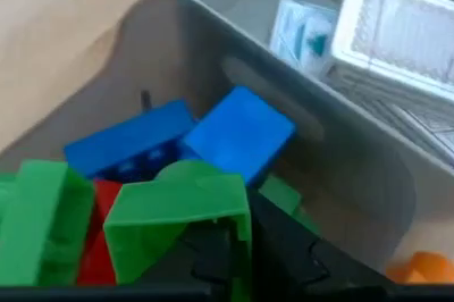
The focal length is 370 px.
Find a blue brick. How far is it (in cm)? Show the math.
Location: (242, 134)
Opposite edges: (207, 115), (269, 162)
Apparent span = sqrt((269 - 207)**2 + (162 - 115)**2) = 78 px
Real span ~ 3.2 cm
Distance = focal length * real span / apparent span = 370 * 3.2 / 78 = 15.2 cm
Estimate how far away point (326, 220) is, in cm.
21.1
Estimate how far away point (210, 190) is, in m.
0.094
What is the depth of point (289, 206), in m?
0.179
